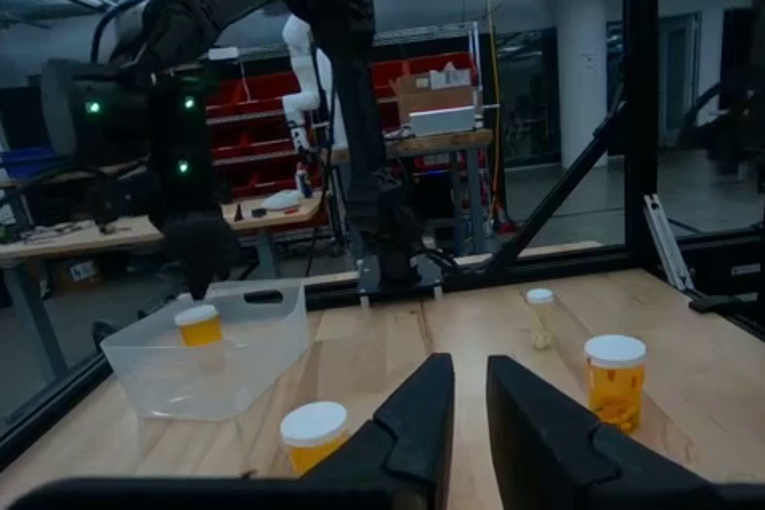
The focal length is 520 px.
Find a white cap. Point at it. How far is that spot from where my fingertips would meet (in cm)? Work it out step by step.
Where the fingertips would meet: pixel (478, 384), depth ~ 11.0 cm
White cap: pixel (315, 424), depth ~ 34.7 cm
Forward = object depth - fingertip depth = 34.7 - 11.0 = 23.7 cm
Right of the fingertips ~ -8.7 cm
Down from the fingertips ~ 6.8 cm
Total distance = sqrt(forward**2 + right**2 + down**2) = sqrt(23.7**2 + (-8.7)**2 + 6.8**2) = 26.1 cm
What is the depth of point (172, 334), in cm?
58.4
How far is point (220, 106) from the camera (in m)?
4.47
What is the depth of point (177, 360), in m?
0.48
